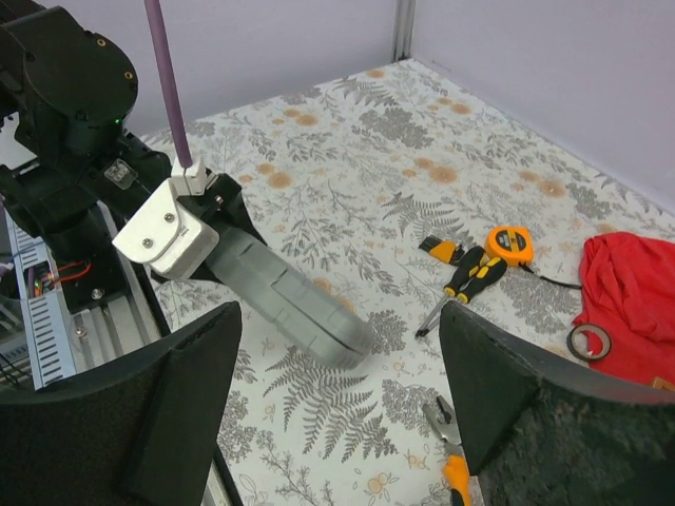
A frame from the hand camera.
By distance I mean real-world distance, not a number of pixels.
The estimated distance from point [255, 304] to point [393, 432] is 19.3 centimeters.
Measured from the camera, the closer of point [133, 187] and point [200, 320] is point [200, 320].
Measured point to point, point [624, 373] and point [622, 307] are 8.2 centimeters apart.
